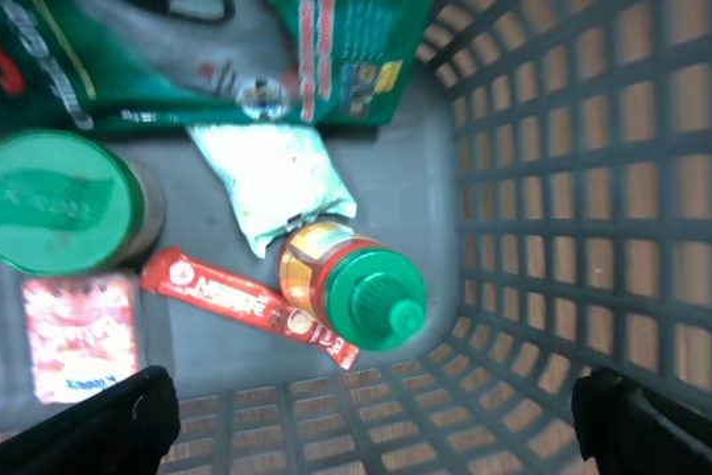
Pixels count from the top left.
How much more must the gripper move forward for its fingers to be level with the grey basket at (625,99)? 12.5cm
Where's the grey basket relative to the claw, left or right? Right
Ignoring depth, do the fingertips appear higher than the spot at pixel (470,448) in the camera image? Yes
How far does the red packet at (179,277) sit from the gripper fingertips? 22.2cm
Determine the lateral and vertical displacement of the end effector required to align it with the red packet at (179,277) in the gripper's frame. Left 13.0cm and down 7.2cm
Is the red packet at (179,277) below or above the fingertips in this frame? Above
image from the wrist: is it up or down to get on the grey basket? Up
